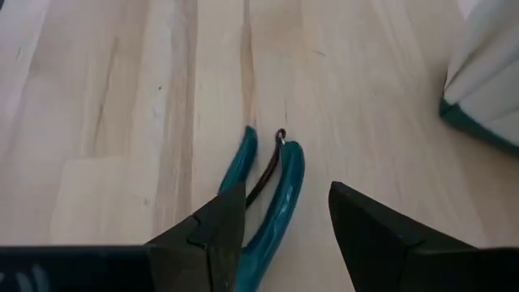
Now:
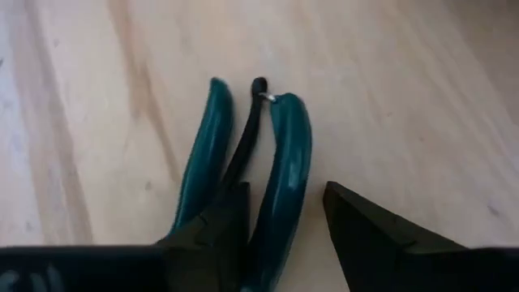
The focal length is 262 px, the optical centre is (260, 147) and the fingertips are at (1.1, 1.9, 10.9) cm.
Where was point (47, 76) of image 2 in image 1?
[188, 107]
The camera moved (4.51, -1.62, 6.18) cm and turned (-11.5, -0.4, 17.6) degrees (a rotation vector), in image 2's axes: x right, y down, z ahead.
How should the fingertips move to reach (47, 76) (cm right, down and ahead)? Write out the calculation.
Match in image 1: (188, 107)
Lens distortion: small
Corrected for the turn = (188, 107) rotated by (11.5, 0.4, -17.6) degrees = (170, 77)
Disparity in x = 170 - 47 = 123 px
Pixels from centre = 170 - 260 = -90 px
Depth = (focal length · move right - pixels from centre · move ahead) / disparity = (262 · 4.51 - (-90) · 6.18) / 123 = (1181.62 - (-556.2)) / 123 = 1737.82 / 123 = 14.1 cm
Right of the camera ≈ -11.6 cm
Down from the camera ≈ -3.9 cm
Offset = (right, down, depth) - fingertips = (-11.6, -3.9, 14.1) - (1.1, 1.9, 10.9) = (-12.7, -5.8, 3.2) cm
Between the fingers? no
